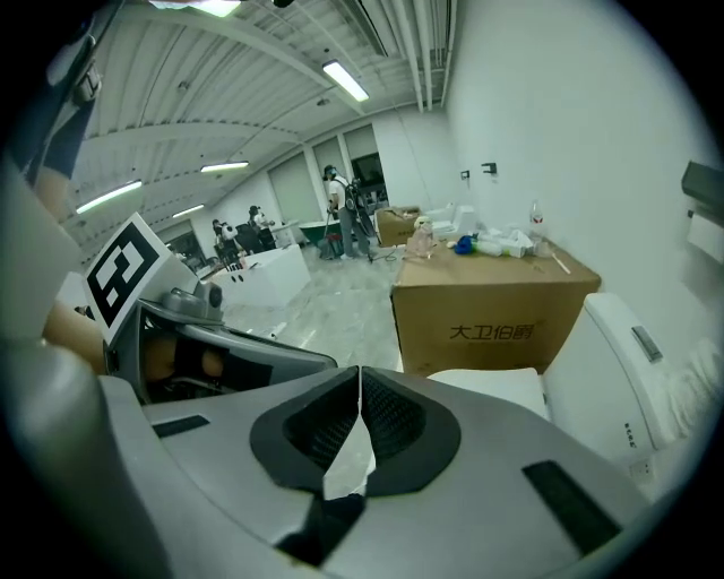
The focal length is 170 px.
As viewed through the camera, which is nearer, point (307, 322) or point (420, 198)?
point (307, 322)

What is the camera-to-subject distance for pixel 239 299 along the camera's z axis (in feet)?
7.423

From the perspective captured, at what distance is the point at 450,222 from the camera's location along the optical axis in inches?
82.91

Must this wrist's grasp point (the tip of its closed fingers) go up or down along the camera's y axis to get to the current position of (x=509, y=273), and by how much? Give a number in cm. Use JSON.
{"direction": "up", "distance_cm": 10.4}

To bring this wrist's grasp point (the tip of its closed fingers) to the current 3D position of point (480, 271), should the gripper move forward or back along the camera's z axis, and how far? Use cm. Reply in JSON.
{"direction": "forward", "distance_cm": 44.9}

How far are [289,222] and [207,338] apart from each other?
222.77 inches

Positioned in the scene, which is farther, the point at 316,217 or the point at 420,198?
the point at 316,217

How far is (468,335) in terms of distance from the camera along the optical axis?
60.8 cm

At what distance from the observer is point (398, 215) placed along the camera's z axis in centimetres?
286.2

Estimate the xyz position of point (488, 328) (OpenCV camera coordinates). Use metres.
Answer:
(0.484, 0.157, 0.560)

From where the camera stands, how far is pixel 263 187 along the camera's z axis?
14.047 ft

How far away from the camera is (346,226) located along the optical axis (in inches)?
105.58

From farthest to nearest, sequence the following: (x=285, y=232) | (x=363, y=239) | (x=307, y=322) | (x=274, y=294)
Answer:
(x=285, y=232)
(x=363, y=239)
(x=274, y=294)
(x=307, y=322)

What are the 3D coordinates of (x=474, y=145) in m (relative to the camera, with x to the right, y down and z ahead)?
(1.364, -1.724, 1.486)

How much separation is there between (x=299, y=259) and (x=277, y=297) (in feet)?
2.245

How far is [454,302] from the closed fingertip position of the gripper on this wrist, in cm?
56.3

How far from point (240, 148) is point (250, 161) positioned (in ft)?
3.168

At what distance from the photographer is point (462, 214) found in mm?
1728

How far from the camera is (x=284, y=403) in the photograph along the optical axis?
0.062m

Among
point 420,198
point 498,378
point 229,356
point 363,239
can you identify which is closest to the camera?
point 229,356

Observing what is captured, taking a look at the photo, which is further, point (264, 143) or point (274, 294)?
point (264, 143)

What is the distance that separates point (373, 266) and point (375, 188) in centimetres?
256.0

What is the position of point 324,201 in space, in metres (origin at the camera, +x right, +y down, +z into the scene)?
(-1.020, -2.321, 4.297)

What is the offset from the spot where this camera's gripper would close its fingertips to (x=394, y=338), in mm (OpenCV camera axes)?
(244, 323, 1107)

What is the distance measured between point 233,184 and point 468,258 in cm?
667.3

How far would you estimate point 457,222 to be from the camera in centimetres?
186.6

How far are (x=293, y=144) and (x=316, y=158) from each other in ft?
2.340
